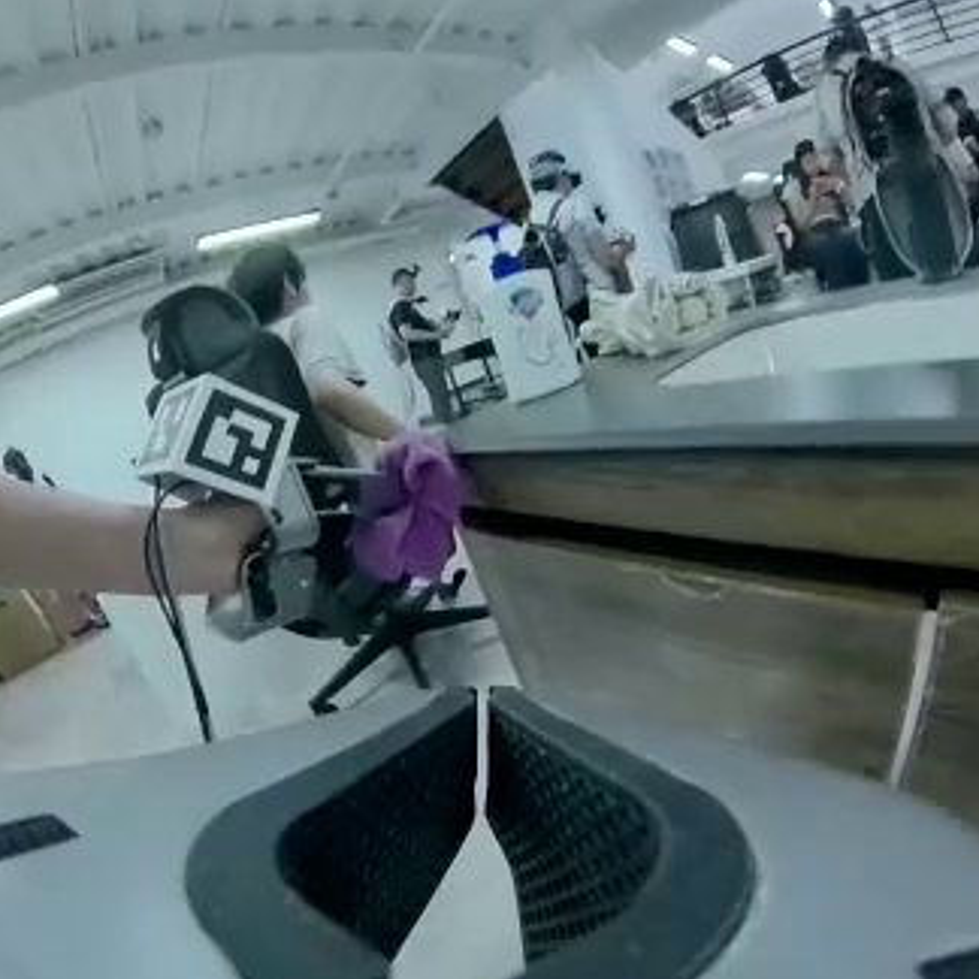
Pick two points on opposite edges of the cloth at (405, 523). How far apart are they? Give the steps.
Actual span ≈ 13.1 cm
Edge pixels: (394, 581), (424, 432)
Span in pixels = √((424 - 394)² + (581 - 432)²) = 152 px
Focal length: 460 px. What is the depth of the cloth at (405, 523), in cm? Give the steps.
Distance = focal length · actual span / span in pixels = 460 · 13.1 / 152 = 39.6 cm
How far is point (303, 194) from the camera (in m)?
3.502
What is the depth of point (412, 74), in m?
2.612
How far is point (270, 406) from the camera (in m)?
0.275
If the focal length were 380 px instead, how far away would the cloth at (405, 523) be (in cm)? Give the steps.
Distance = focal length · actual span / span in pixels = 380 · 13.1 / 152 = 32.8 cm
